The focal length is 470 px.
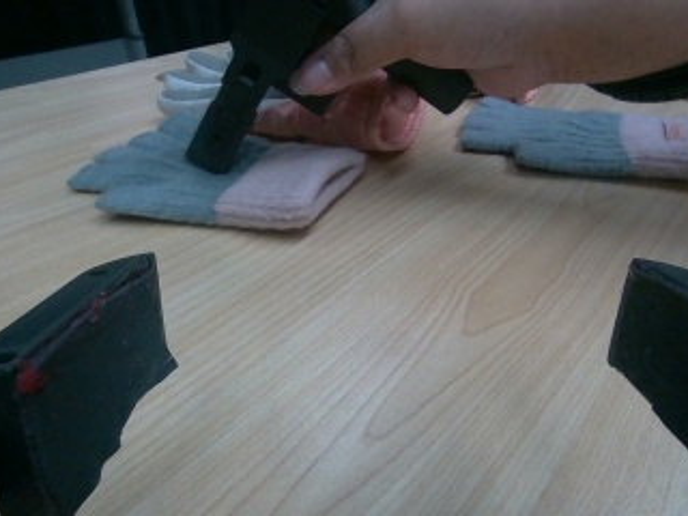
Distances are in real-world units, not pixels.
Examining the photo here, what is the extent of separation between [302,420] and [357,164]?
163mm

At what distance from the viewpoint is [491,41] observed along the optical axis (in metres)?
0.204

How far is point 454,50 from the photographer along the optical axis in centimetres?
21.0

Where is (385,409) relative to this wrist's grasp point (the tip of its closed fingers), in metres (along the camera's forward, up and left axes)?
(0.037, -0.042, -0.003)

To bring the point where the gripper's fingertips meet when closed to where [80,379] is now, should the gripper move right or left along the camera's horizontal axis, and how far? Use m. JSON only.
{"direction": "left", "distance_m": 0.049}

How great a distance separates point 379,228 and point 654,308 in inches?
6.57

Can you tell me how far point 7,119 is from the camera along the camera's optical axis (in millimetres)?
362

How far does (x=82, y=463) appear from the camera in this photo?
6.9 centimetres

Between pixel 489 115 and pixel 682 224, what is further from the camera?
pixel 489 115

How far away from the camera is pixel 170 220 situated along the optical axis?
24.1cm

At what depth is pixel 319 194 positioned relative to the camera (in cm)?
24.0

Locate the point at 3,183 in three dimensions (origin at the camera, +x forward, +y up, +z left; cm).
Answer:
(27.5, 4.4, 20.4)

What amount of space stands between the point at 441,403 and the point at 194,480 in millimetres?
79

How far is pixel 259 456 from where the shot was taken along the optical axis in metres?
0.137

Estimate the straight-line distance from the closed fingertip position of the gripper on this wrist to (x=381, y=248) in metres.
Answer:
0.110

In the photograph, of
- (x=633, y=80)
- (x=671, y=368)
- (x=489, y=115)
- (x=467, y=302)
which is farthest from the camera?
(x=489, y=115)

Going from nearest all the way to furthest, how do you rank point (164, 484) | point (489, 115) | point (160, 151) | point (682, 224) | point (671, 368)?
1. point (671, 368)
2. point (164, 484)
3. point (682, 224)
4. point (160, 151)
5. point (489, 115)

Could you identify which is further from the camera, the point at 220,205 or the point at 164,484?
the point at 220,205

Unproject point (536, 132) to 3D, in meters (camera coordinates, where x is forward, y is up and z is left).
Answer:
(0.305, 0.083, -0.126)

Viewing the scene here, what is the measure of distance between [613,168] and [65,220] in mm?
308

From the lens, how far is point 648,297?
0.242ft

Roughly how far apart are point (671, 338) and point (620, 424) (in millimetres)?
91

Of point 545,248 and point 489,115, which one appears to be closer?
point 545,248

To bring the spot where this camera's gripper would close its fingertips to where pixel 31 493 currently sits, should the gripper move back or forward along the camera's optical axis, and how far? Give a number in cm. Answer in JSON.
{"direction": "back", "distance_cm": 5.2}

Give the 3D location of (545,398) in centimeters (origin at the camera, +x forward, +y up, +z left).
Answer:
(15.3, -4.6, -6.6)

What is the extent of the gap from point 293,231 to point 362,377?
0.097 m

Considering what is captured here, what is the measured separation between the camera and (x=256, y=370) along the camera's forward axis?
6.37 inches
